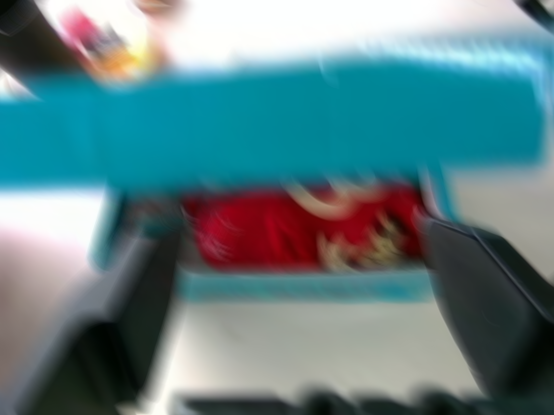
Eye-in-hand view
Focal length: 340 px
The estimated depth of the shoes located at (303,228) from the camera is 8 inches.
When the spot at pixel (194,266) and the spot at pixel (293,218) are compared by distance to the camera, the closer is the spot at pixel (293,218).
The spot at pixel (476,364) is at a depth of 3 inches.
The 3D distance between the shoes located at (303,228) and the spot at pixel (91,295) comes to 6 inches.
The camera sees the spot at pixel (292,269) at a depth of 8 inches.
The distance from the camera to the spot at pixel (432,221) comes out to 4 inches.
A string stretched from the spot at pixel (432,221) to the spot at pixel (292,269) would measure 5 inches.
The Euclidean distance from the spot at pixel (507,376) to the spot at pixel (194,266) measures 9 inches.
